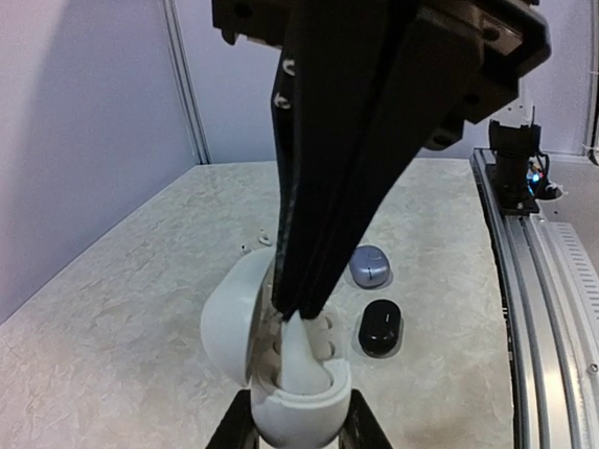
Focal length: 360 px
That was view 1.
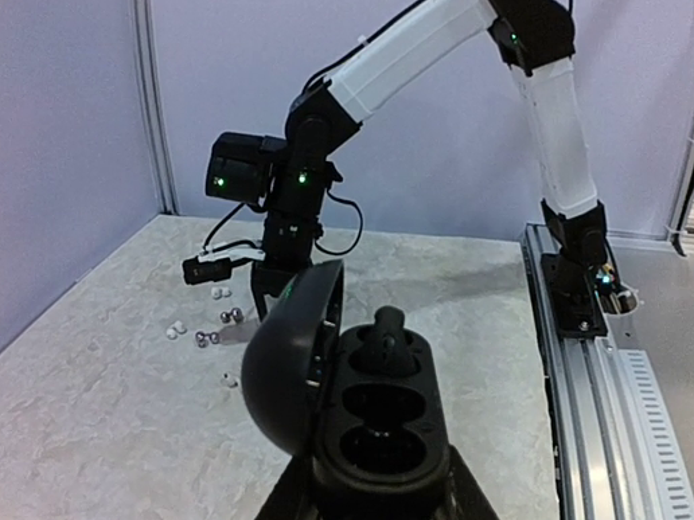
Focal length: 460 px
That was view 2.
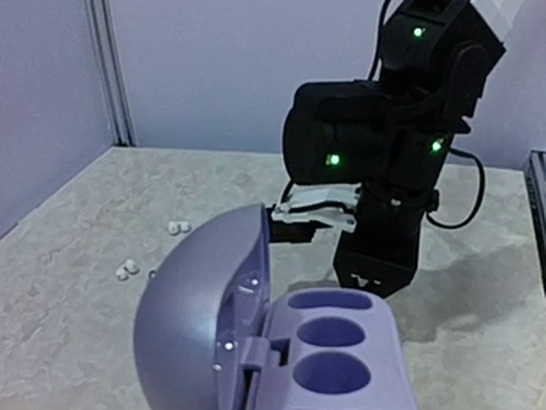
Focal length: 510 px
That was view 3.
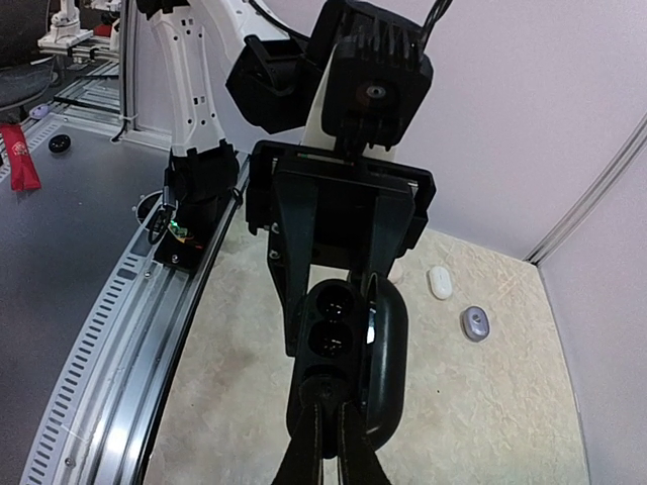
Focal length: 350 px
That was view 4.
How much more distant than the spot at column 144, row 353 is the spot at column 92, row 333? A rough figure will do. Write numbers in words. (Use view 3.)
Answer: Forty-two centimetres
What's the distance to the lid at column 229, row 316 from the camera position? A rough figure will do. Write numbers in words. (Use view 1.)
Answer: Eight centimetres
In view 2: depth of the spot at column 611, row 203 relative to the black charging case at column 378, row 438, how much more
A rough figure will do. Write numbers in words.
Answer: Sixty-five centimetres
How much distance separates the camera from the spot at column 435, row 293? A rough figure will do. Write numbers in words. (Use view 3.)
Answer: Forty-nine centimetres
